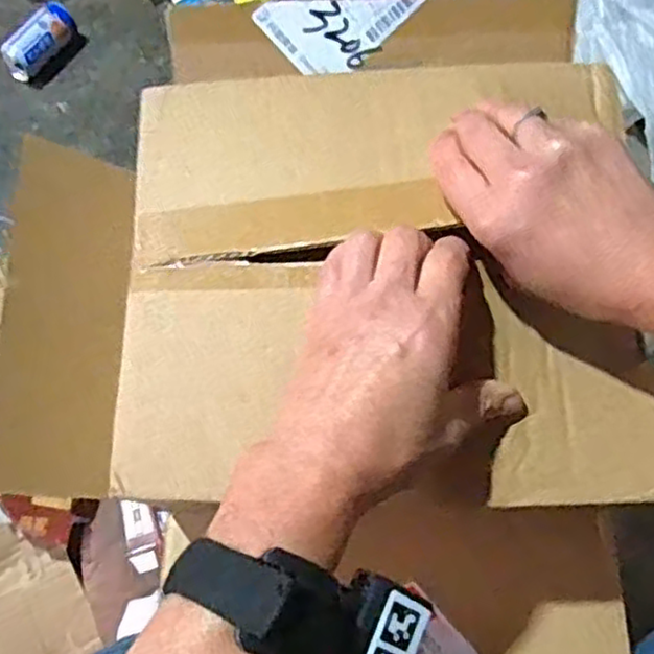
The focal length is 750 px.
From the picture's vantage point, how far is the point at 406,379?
30.4 centimetres

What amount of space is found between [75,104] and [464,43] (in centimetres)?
63.7

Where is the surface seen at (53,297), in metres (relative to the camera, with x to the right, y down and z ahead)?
(-0.170, -0.019, 0.458)

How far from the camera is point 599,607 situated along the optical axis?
458 millimetres

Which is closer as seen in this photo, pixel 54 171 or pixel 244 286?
pixel 244 286

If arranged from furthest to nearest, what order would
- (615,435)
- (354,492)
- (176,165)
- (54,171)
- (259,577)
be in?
(54,171) → (176,165) → (615,435) → (354,492) → (259,577)

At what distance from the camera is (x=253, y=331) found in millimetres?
382

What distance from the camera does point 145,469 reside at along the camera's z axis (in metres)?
0.37

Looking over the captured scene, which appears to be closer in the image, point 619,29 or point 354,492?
point 354,492

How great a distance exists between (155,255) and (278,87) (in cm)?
12.5

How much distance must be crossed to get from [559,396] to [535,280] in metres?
0.07

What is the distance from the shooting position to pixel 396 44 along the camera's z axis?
52.5 centimetres

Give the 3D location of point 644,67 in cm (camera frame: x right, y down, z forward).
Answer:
(39.1, -32.1, 93.4)

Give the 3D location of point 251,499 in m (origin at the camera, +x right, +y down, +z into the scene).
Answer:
(-0.028, 0.064, 0.281)

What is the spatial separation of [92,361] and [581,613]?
0.33m

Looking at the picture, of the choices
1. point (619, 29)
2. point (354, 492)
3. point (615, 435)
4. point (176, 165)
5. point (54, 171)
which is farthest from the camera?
point (619, 29)

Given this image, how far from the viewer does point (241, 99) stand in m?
0.43

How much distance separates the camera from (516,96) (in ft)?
1.38

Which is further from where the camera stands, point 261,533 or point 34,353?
point 34,353

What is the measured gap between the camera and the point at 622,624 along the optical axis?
1.492ft

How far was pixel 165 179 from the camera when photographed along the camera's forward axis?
40.9cm

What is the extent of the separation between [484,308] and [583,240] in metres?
0.07

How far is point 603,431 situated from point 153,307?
0.23 metres
